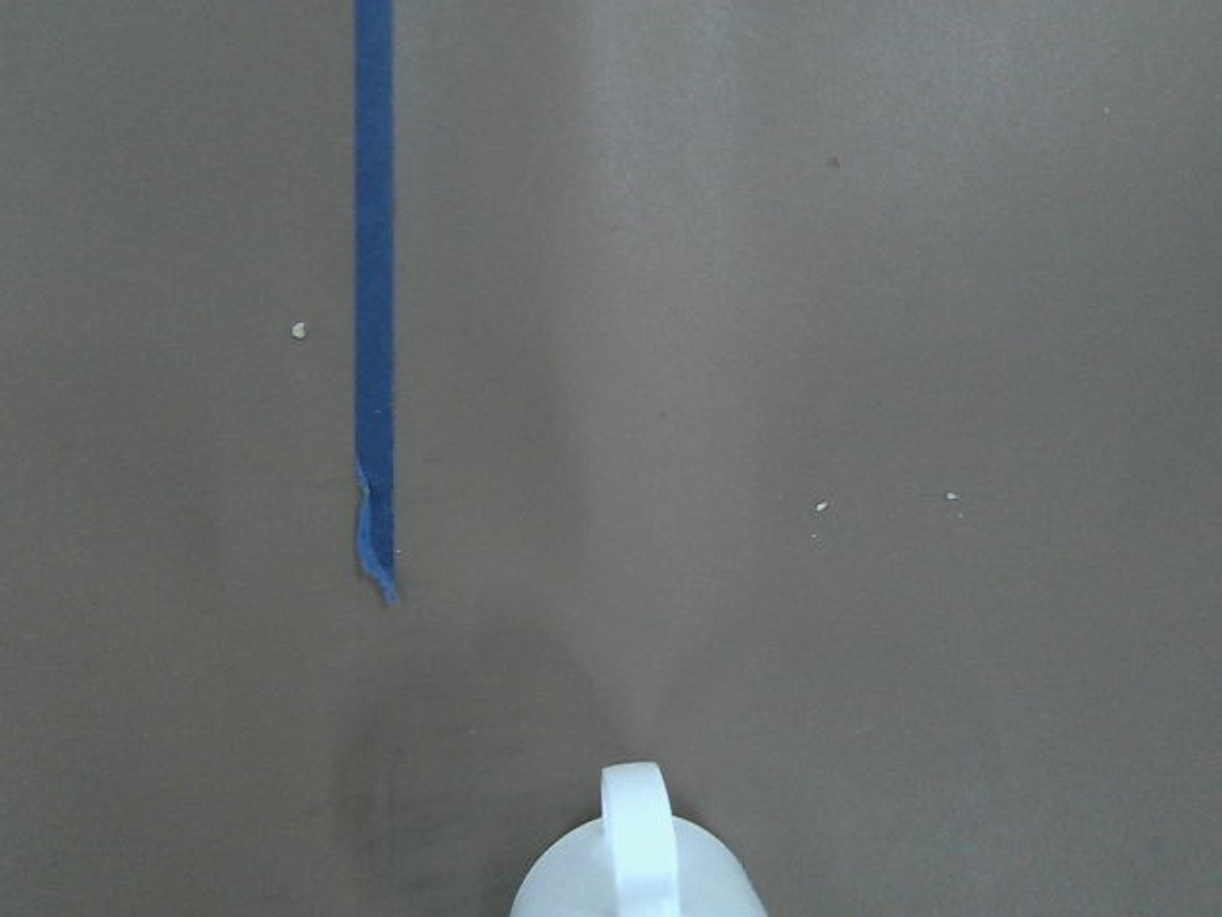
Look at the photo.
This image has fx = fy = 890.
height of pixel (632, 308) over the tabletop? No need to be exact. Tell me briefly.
Its height is 0 cm.
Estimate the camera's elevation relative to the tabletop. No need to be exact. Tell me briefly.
It's 23 cm up.
